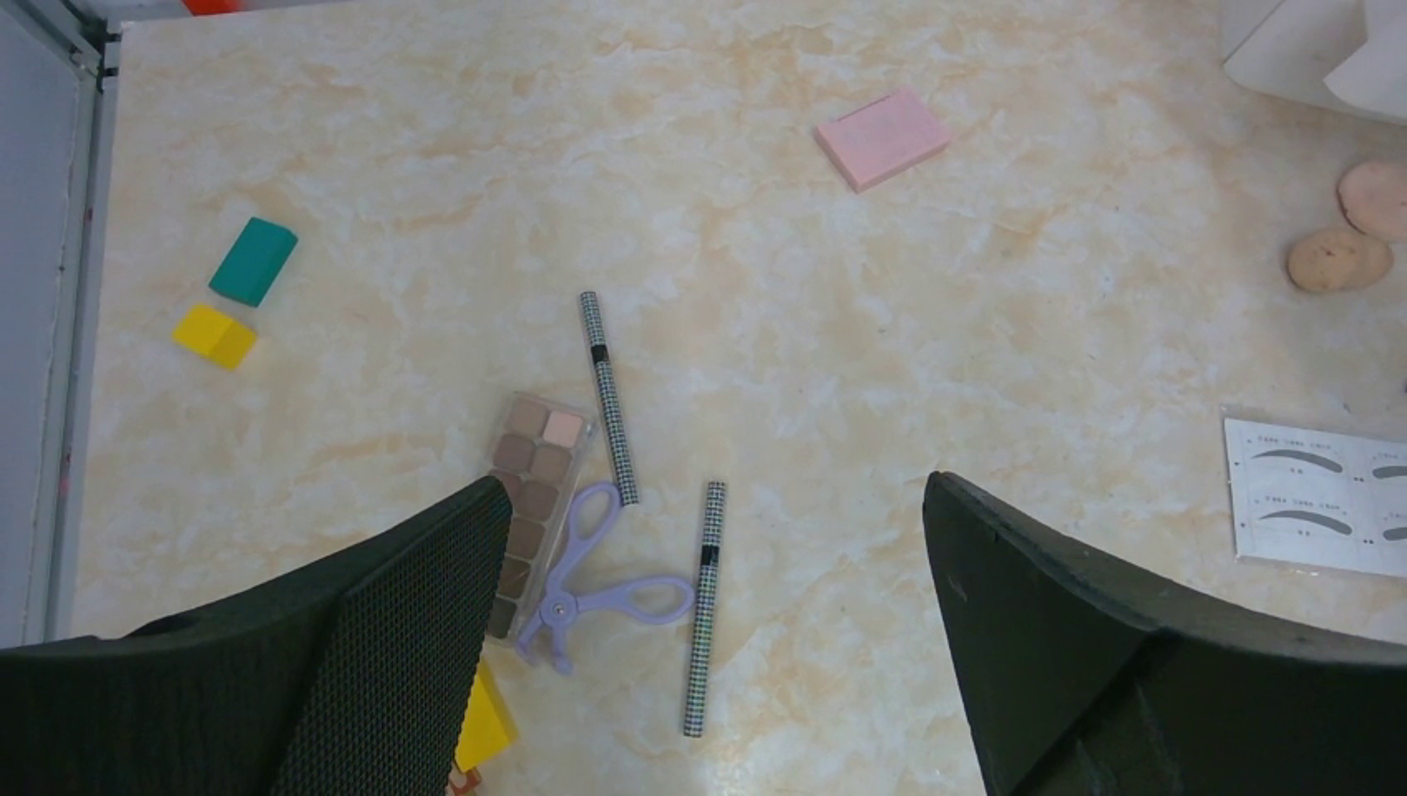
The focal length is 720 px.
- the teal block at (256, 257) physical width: 3.0 centimeters
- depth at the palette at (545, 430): 40.4 centimeters
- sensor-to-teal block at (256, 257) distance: 41.6 centimeters
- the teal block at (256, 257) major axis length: 5.1 centimeters
